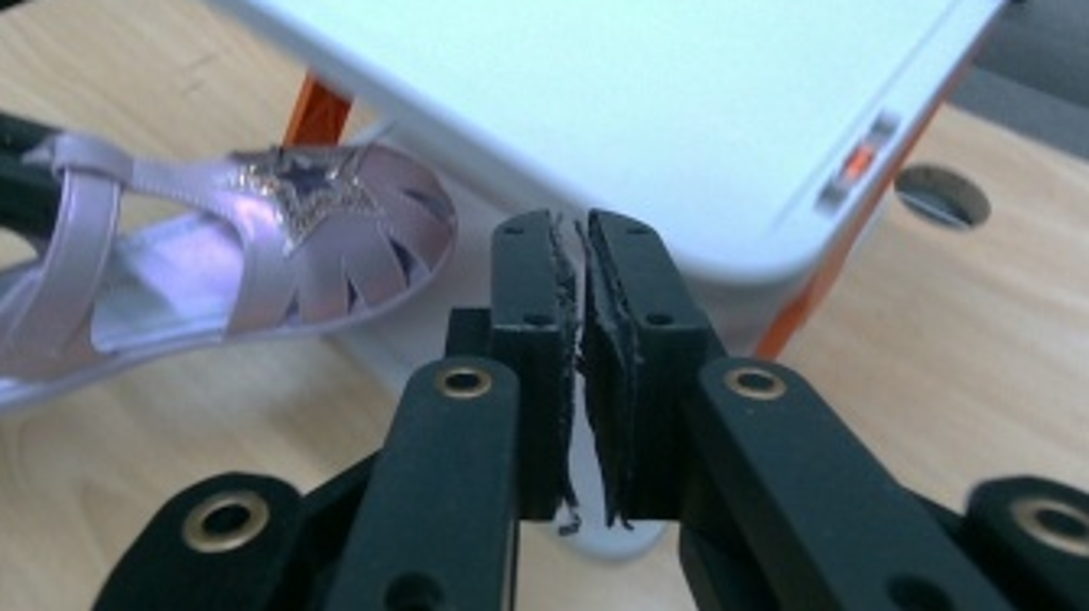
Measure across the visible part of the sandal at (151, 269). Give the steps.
Physical span ≈ 6.7 cm
Endpoints: (123, 149), (171, 352)
Apparent span = √((171 − 123)² + (352 − 149)²) = 209 px
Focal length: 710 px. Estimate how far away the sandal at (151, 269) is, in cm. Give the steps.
Distance from the camera = focal length × physical span / apparent span = 710 × 6.7 / 209 = 22.8 cm
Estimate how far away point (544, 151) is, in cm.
14.8
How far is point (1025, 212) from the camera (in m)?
0.38
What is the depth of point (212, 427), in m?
0.28
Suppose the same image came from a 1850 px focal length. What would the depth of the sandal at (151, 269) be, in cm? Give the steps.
Distance from the camera = focal length × physical span / apparent span = 1850 × 6.7 / 209 = 59.3 cm
